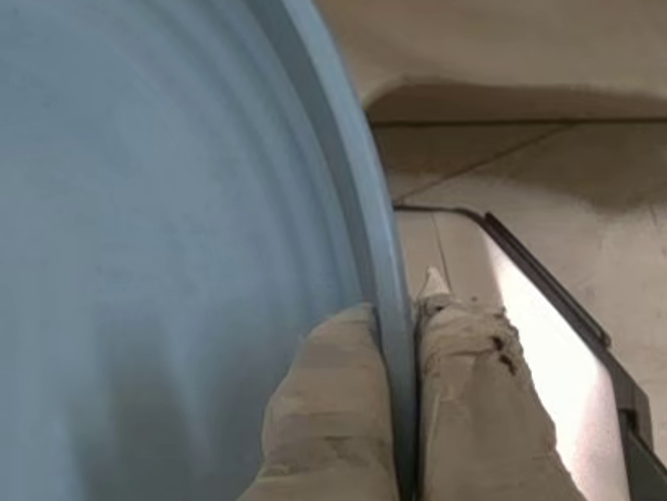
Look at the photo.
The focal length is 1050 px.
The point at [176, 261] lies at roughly 0.167 m from the camera.
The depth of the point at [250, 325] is 0.161 m.
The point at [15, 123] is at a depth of 0.179 m.
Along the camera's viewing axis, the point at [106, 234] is 0.173 m out.
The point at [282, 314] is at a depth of 0.158 m.
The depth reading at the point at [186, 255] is 0.166 m.
